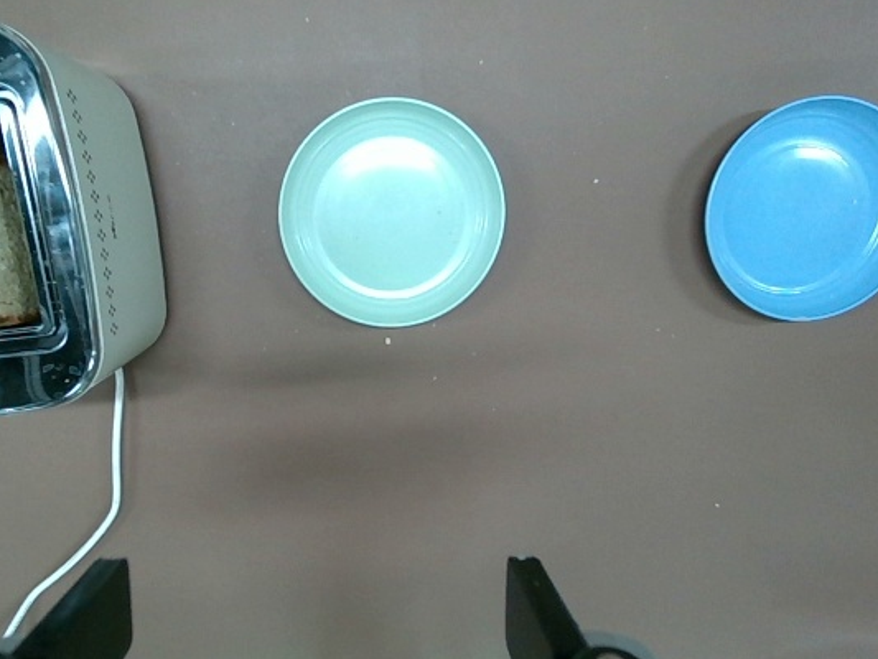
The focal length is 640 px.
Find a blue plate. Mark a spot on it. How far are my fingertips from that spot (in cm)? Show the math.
Where the fingertips would meet: at (321, 571), depth ≈ 16.4 cm
Blue plate: at (793, 219), depth ≈ 58.0 cm
Ahead = object depth − fingertip depth = 58.0 − 16.4 = 41.6 cm
Right of the fingertips ≈ 40.7 cm
Down from the fingertips ≈ -16.3 cm
Total distance = √(ahead² + right² + down²) = √(41.6² + 40.7² + (-16.3)²) = 60.4 cm
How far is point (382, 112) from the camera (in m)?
0.548
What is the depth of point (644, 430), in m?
0.627
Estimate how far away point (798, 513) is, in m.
0.647
